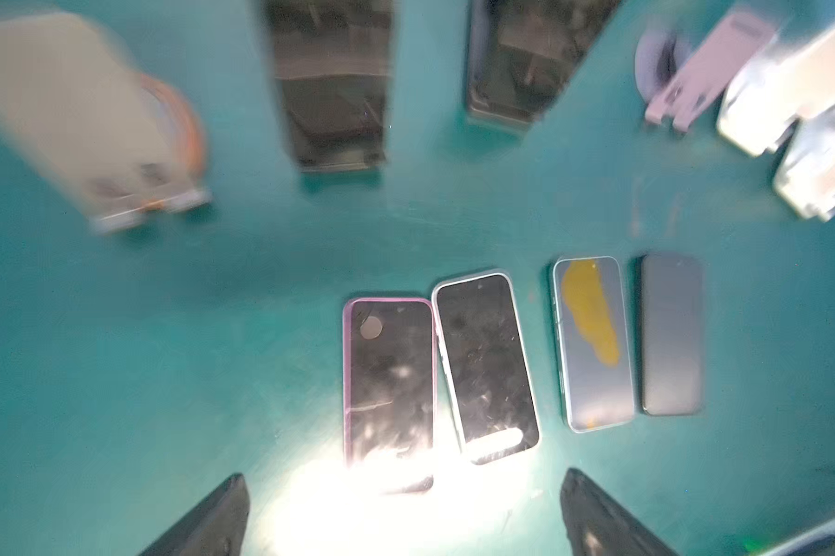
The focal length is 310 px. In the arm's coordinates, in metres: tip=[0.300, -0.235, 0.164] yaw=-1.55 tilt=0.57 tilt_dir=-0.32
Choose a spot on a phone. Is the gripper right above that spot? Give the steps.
Phone: pixel (478, 325)
Spot straight below the gripper: (363, 378)
Offset right in the picture ~ 0.095 m
Offset up in the picture ~ 0.038 m
Picture right, in the arm's axes = (cos(yaw), sin(yaw)) = (cos(-1.55), sin(-1.55)) = (0.021, -1.000)
Picture up, in the arm's axes = (-sin(yaw), cos(yaw)) = (1.000, 0.021)
Move = offset right * picture right + offset up * picture up = 0.095 * (0.021, -1.000) + 0.038 * (1.000, 0.021) = (0.040, -0.094) m
Target = tip + move = (0.300, -0.235) + (0.040, -0.094) = (0.340, -0.329) m
Length of the move = sqrt(0.040**2 + (-0.094)**2) = 0.102 m
Lined up (within 0.02 m)? 0.102 >= 0.02, so no
